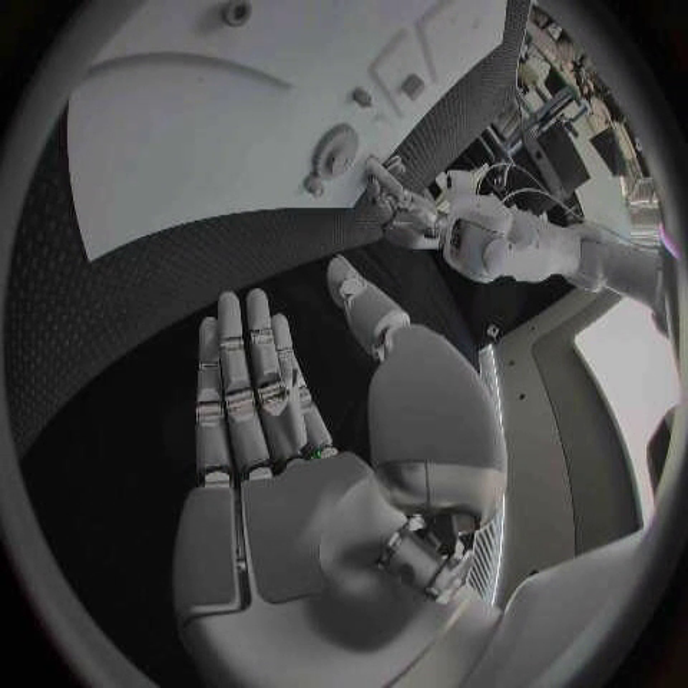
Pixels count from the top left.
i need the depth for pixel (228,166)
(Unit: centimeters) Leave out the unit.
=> 11.7
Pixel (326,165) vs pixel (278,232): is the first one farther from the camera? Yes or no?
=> No.
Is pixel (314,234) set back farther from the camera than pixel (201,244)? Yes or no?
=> Yes.
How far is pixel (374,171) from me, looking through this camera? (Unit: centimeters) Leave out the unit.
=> 24.0
